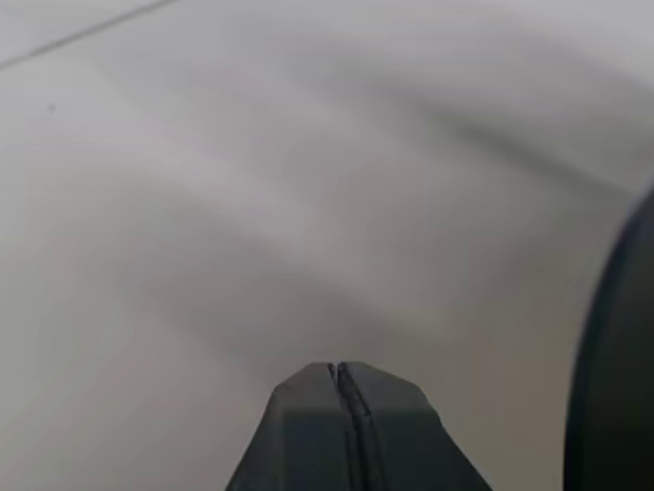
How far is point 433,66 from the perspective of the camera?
0.262m

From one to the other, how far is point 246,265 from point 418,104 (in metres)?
0.100

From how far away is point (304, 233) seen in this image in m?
0.178

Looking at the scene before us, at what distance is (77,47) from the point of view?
216mm

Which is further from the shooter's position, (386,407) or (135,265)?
(135,265)

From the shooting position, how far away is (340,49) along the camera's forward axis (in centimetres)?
25.4

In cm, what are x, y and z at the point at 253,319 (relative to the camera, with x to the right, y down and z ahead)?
(-1.5, 1.6, 15.3)

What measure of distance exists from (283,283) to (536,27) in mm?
202

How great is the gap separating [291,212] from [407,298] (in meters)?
0.036

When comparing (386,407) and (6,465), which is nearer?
(386,407)

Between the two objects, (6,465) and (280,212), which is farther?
(280,212)

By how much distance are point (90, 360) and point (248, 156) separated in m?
0.079

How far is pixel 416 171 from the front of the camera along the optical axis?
211mm

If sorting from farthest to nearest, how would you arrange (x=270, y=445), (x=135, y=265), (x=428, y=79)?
1. (x=428, y=79)
2. (x=135, y=265)
3. (x=270, y=445)

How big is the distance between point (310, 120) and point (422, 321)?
0.078m

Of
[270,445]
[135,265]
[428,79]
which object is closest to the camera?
[270,445]

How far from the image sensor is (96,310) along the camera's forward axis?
0.476ft

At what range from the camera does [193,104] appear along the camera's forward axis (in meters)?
0.209

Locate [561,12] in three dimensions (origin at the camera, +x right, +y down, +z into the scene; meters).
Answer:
(0.099, -0.099, 0.337)

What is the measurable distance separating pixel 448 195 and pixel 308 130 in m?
0.043

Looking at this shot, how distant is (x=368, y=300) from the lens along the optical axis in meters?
0.166

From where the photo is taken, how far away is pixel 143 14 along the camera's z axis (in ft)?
0.789

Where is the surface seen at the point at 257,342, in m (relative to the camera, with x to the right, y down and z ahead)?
(-0.014, 0.020, 0.149)
